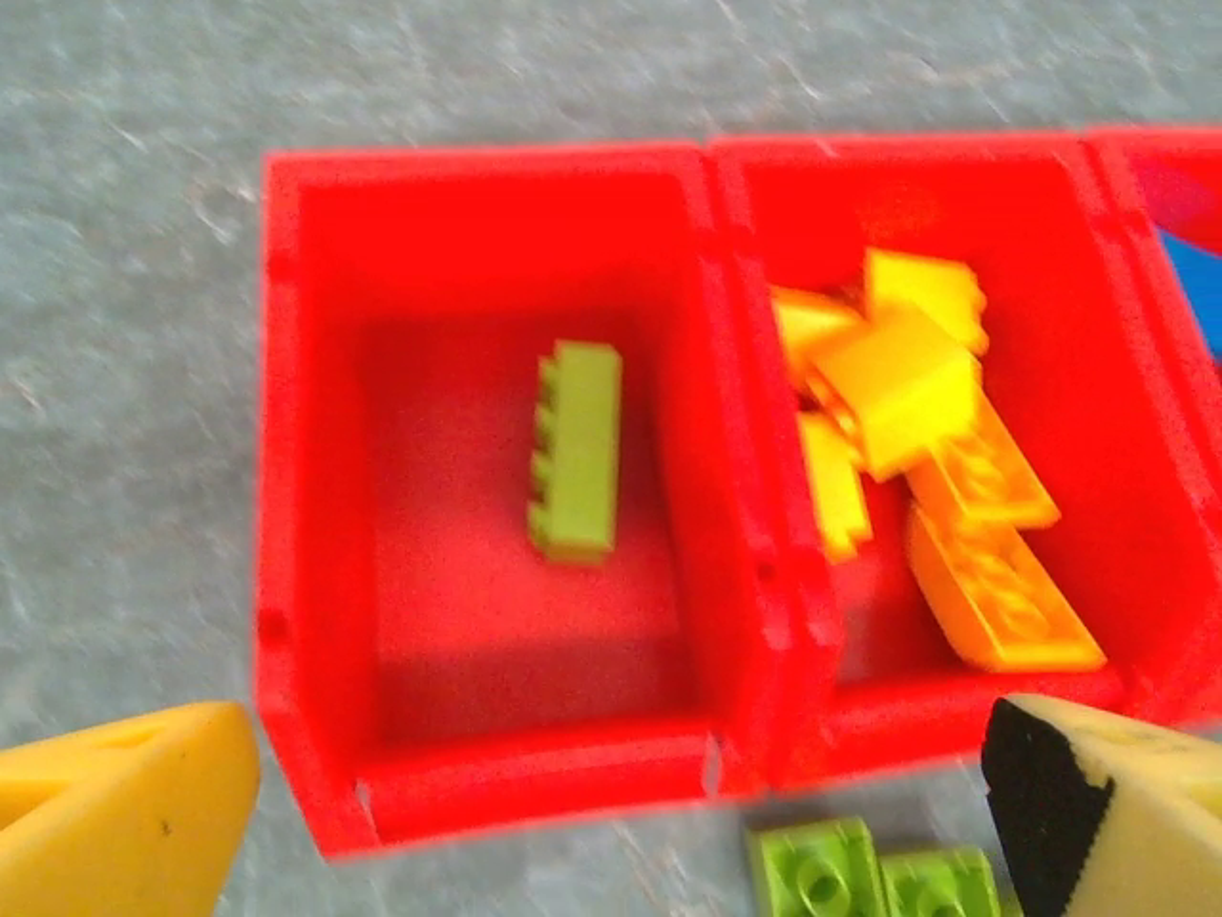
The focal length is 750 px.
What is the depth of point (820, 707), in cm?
18.9
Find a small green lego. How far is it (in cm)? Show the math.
Position in the image: (940, 883)
Edge pixels: (883, 882), (993, 882)
Size in the image = 993 - 883 = 110 px
True size ≈ 3.2 cm
Distance from the camera = focal length * true size / size in the image = 750 * 3.2 / 110 = 21.8 cm
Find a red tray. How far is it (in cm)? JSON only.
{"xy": [455, 682], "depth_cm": 23.4}
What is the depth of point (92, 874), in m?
0.070
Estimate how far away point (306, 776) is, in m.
0.172
